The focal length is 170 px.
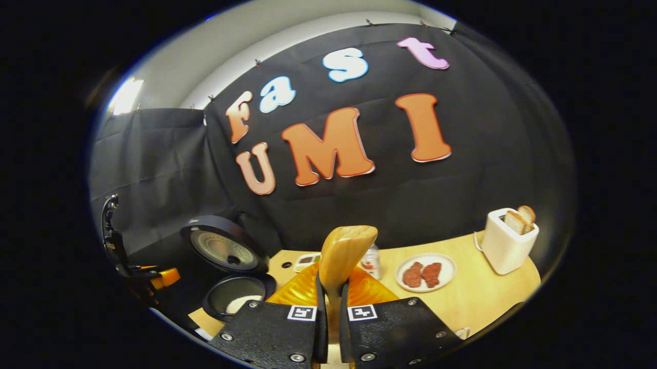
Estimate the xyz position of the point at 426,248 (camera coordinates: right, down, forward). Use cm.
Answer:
(41.0, 28.8, 56.1)

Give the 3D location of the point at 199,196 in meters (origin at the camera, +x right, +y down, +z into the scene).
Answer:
(-0.876, 0.061, 0.852)

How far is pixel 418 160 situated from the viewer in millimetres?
554

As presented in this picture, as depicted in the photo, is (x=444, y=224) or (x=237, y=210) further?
(x=237, y=210)

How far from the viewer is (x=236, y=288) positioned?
0.355 m

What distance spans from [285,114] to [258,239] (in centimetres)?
101.7

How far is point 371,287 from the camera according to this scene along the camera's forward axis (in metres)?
0.090

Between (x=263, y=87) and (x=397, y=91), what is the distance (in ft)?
2.351

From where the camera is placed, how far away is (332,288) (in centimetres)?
9.4

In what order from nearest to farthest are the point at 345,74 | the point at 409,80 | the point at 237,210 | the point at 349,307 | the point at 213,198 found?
the point at 349,307 < the point at 409,80 < the point at 345,74 < the point at 213,198 < the point at 237,210

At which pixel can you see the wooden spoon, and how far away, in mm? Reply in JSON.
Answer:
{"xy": [343, 256], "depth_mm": 90}

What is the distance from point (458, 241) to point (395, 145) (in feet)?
1.751

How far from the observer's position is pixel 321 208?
2.555ft

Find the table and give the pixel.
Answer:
(477,297)

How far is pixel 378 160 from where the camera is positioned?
2.014 feet

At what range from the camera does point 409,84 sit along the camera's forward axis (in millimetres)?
473

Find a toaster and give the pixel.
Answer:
(509, 240)

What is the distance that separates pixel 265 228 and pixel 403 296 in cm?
102.8

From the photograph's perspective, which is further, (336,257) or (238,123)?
(238,123)

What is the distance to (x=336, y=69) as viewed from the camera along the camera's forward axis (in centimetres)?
55.1
